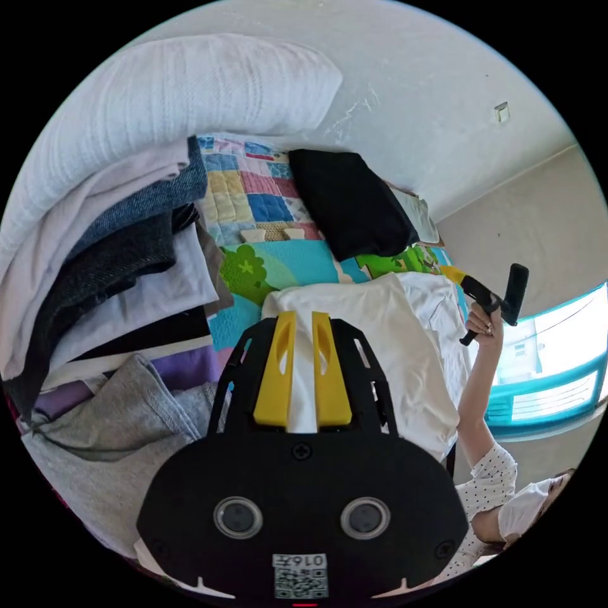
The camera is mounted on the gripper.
What is the distance between the camera and point (369, 308)? Round it.
12 in.
Work out how far point (204, 332) is from the camera's viewpoint. Round it.
6 in.
Looking at this photo, what's the depth of point (254, 387)? Round it.
3 in.
Calculate the distance from point (369, 308) to point (457, 380). Round it.
19 in.
